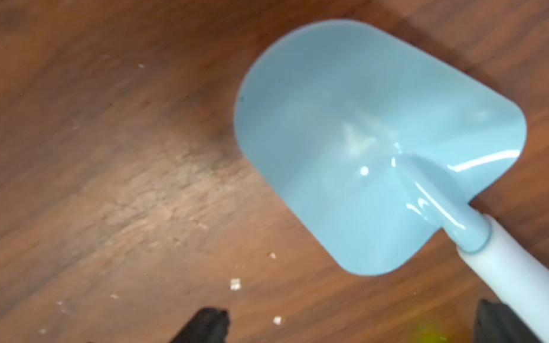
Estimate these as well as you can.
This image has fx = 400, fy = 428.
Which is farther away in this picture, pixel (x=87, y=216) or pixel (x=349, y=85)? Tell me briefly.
pixel (x=87, y=216)
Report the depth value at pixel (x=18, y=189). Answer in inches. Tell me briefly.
Roughly 5.0 inches.
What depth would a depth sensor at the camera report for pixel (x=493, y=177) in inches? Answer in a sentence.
The depth is 5.0 inches.
